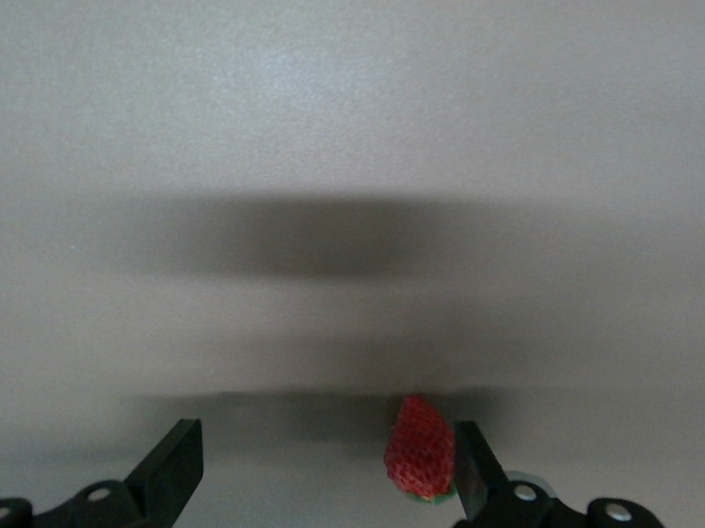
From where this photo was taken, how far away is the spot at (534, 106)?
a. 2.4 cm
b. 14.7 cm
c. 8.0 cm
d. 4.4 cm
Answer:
b
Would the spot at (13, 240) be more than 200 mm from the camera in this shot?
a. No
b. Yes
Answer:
a
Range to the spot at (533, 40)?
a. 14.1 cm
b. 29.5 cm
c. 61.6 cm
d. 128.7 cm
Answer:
a
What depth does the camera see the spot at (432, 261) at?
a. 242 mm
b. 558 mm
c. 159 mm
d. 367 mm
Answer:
c
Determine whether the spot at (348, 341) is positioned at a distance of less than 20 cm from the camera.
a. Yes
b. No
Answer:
a
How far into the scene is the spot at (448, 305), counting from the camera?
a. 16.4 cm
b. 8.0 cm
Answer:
a
